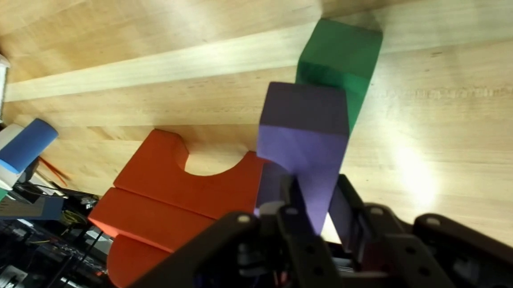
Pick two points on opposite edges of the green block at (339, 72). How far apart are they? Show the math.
Physical size ≈ 3.5 cm
Endpoints: (299, 59), (370, 83)
Size in pixels = √((370 - 299)² + (83 - 59)²) = 75 px
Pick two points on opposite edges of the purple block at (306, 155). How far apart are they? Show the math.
Physical size ≈ 3.8 cm
Endpoints: (257, 143), (341, 164)
Size in pixels = √((341 - 257)² + (164 - 143)²) = 87 px
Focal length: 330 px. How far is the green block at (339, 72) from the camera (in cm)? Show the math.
Distance = focal length × physical size / size in pixels = 330 × 3.5 / 75 = 15.4 cm
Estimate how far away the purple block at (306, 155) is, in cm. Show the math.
Distance = focal length × physical size / size in pixels = 330 × 3.8 / 87 = 14.4 cm
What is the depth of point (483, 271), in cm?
10.1
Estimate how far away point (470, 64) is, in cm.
16.7
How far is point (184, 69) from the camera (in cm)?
25.4
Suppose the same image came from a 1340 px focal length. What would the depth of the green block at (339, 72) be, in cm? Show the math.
Distance = focal length × physical size / size in pixels = 1340 × 3.5 / 75 = 62.5 cm
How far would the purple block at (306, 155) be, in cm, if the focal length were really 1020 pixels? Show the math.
Distance = focal length × physical size / size in pixels = 1020 × 3.8 / 87 = 44.6 cm
